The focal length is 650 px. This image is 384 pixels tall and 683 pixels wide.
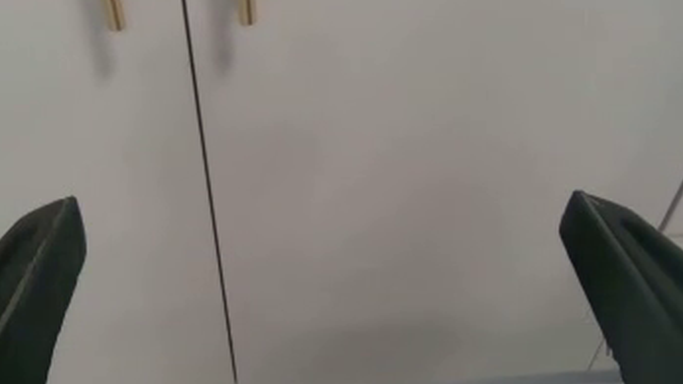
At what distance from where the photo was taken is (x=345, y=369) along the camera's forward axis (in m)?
0.683

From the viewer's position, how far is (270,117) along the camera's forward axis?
46.6 cm

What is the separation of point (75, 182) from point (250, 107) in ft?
0.491

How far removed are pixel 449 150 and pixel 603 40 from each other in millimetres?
128

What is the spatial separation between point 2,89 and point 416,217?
334 mm

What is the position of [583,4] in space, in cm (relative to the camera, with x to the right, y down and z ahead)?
(15.8, -12.2, 45.0)

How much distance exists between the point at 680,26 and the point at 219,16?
0.316 meters

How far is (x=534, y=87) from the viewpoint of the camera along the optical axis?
486 millimetres

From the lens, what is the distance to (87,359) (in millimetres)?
613

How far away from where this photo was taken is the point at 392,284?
1.977 ft

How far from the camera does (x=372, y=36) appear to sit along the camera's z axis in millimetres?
439

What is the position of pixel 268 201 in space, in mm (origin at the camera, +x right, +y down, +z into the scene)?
(-60, 9, 516)

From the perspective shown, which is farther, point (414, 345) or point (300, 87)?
point (414, 345)

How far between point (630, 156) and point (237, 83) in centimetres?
32.5

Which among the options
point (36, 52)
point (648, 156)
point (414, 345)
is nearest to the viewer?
point (36, 52)

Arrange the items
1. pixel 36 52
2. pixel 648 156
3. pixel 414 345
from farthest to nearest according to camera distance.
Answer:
pixel 414 345
pixel 648 156
pixel 36 52

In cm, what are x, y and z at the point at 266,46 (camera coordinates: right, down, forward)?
(-5.1, -9.6, 43.1)

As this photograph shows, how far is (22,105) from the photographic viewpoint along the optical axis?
431 millimetres

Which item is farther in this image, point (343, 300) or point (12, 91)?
point (343, 300)

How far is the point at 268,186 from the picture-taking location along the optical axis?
1.660ft

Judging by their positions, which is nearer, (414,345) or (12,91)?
(12,91)

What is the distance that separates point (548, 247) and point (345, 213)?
0.653 ft

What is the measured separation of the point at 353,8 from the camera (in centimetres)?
42.5
